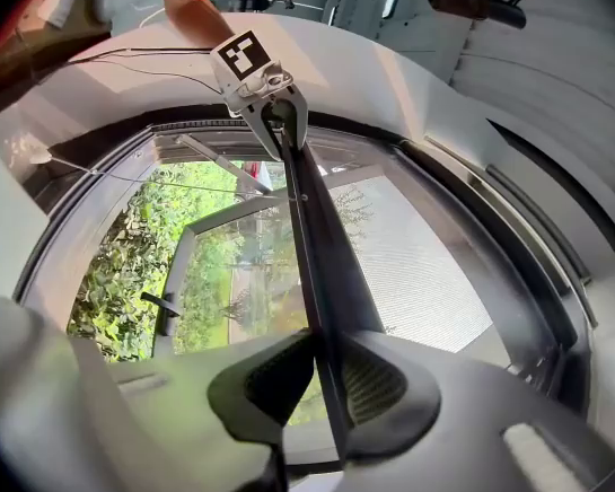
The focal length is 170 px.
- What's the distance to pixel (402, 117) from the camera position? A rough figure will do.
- 42 centimetres
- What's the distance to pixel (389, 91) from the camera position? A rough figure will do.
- 36 centimetres
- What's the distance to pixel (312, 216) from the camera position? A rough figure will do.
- 15 centimetres
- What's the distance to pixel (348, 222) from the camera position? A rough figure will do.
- 44 centimetres
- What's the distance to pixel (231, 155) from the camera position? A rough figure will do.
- 46 centimetres
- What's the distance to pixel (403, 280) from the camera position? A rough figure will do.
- 32 centimetres
